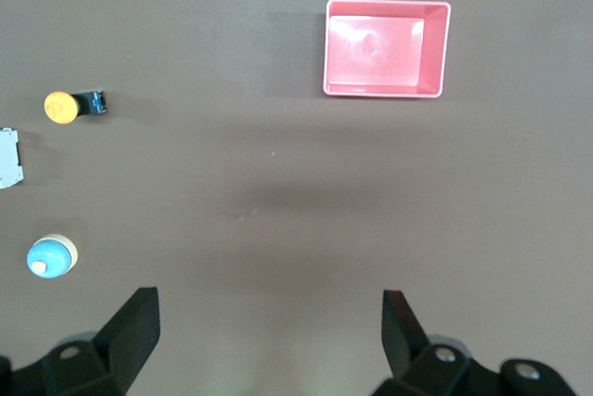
> In the direction the gripper is pointing, how far off is the pink bin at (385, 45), in centimetres?
36.6
> need the TCP aimed at the yellow cap, camera frame up or down?
up
> side-to-side offset of the yellow cap from fingertips
Report lengths in centimetres.
left: 27.5
> Depth reading at the yellow cap, in centimetres?
45.4
> Sideways distance, fingertips to the pink bin, in centimetres?
right: 13.0
> In its own camera frame, must the tool tip rise or drop to point straight at the pink bin?
up
